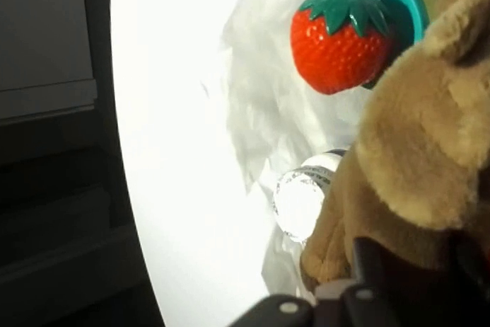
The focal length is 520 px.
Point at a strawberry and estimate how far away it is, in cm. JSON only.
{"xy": [335, 45], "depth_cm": 21.0}
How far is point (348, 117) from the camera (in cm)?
31.8
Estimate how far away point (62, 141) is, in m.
2.086
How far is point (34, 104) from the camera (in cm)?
195.8
